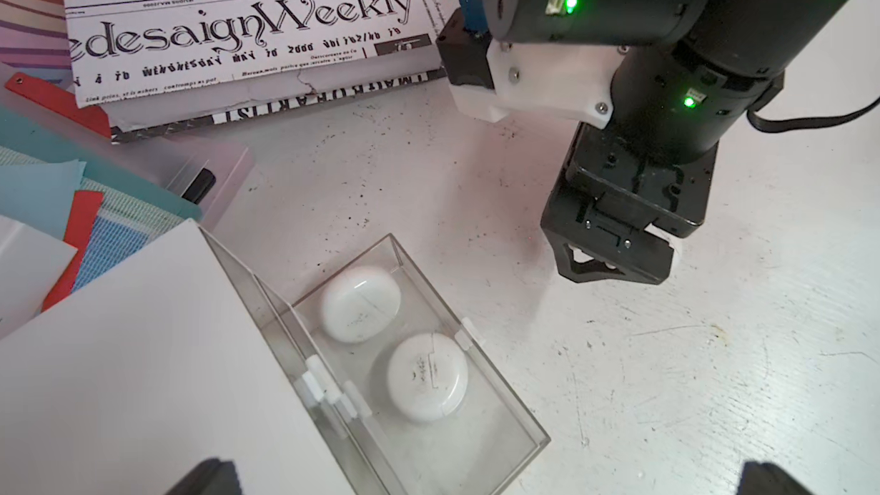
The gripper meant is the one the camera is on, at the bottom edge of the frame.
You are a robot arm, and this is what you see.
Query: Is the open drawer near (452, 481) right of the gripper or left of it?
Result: left
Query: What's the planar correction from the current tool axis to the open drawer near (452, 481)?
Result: left: 3.3 cm, down: 16.9 cm
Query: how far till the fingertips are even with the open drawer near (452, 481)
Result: 12.4 cm
